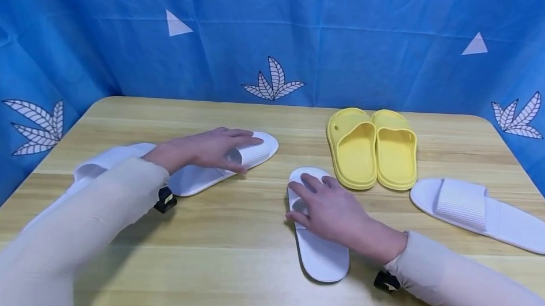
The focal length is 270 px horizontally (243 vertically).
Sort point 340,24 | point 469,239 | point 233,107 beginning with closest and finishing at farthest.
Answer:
point 469,239
point 340,24
point 233,107

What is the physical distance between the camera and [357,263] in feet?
1.37

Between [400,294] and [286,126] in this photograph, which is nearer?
[400,294]

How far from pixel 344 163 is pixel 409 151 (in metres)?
0.15

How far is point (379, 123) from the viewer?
59.1 centimetres

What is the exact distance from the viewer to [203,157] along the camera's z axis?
0.47 m

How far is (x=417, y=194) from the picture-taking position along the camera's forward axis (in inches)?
19.57

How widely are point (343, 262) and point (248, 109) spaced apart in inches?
17.85

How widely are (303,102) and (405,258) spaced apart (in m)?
0.47

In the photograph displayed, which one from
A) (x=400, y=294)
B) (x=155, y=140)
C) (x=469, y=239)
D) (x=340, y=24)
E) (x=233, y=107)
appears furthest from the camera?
(x=233, y=107)

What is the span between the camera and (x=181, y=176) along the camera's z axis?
0.54 metres

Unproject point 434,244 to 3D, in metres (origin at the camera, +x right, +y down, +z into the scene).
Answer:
(0.207, 0.130, 0.328)

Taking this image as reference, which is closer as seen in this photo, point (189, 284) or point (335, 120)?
point (189, 284)

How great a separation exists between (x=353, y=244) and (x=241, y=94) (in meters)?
0.49

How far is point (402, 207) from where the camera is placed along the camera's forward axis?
493mm

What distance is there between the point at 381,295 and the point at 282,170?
0.948 feet

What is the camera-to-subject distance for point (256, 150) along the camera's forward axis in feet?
1.78

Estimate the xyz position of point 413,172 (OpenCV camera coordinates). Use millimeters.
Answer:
(286, 44, 524)

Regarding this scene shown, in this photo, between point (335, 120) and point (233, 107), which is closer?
point (335, 120)

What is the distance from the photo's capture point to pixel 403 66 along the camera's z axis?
58.4 centimetres

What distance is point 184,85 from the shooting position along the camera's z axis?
27.11 inches

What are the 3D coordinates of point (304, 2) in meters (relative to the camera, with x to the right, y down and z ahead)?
(0.062, -0.319, 0.507)

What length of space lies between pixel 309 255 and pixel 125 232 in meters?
0.31
